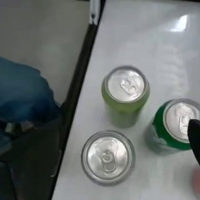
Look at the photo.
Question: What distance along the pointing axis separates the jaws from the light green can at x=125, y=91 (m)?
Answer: The light green can at x=125, y=91 is 0.127 meters ahead.

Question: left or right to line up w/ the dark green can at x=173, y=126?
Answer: Right, no doubt.

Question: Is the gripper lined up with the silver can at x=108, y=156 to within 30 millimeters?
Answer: No.

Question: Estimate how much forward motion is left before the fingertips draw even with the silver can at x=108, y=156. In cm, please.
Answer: Around 7.4 centimeters to go.

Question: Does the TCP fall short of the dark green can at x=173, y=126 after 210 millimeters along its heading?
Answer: No.

